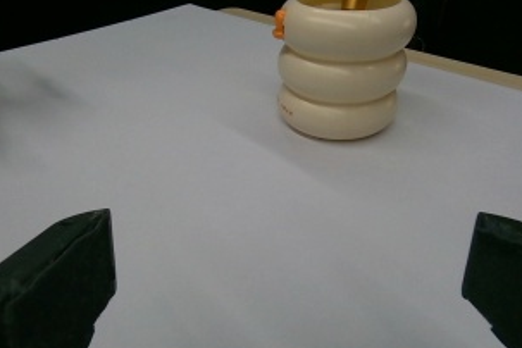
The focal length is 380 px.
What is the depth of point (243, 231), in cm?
23.4
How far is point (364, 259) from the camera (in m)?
0.212
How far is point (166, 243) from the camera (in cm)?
23.0
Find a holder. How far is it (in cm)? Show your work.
Location: (345, 62)
Opposite edges: (278, 64), (405, 64)
Apparent span = 405 − 278 = 127 px
True span ≈ 9.6 cm
Distance = focal length × true span ÷ apparent span = 380 × 9.6 ÷ 127 = 28.7 cm
